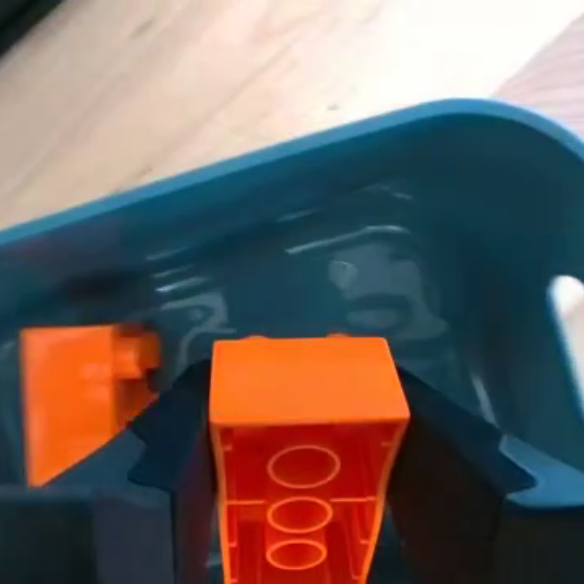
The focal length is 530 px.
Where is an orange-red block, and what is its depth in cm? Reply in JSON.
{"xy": [309, 407], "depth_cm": 7.9}
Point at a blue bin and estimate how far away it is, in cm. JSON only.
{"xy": [396, 227], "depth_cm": 14.8}
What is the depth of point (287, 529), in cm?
9.2
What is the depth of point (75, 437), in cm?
13.0
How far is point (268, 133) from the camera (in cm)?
15.8
